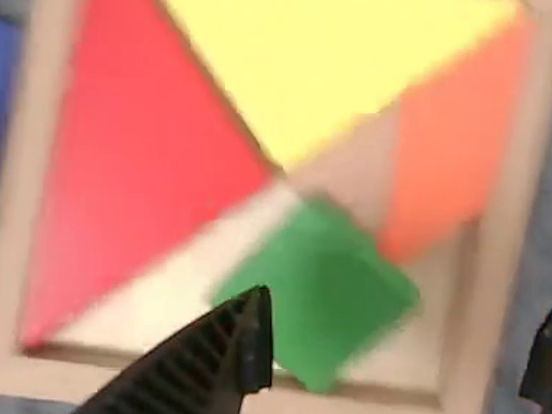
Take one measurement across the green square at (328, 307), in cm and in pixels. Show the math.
Real size ≈ 3.7 cm
Endpoints: (261, 241), (368, 347)
Size in pixels = sqrt((368 - 261)^2 + (347 - 241)^2) = 151 px
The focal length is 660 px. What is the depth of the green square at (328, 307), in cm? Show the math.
Distance from the camera = focal length * real size / size in pixels = 660 * 3.7 / 151 = 16.2 cm
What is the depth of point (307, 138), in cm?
16.1
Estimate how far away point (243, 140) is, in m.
0.159
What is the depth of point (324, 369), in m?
0.161
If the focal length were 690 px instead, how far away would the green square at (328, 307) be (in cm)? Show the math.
Distance from the camera = focal length * real size / size in pixels = 690 * 3.7 / 151 = 16.9 cm
